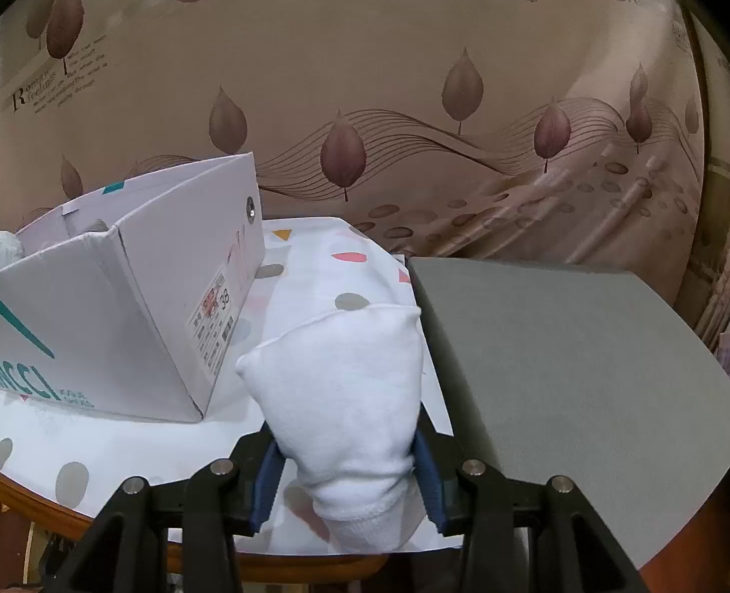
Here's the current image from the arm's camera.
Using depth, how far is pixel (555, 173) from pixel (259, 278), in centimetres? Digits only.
37.2

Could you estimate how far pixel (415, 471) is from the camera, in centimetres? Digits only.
8.9

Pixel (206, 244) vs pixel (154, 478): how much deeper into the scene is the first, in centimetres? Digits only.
6.4

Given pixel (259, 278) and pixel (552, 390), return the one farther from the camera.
pixel (259, 278)

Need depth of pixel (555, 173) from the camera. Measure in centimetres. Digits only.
31.6

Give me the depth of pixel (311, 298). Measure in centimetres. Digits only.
24.8

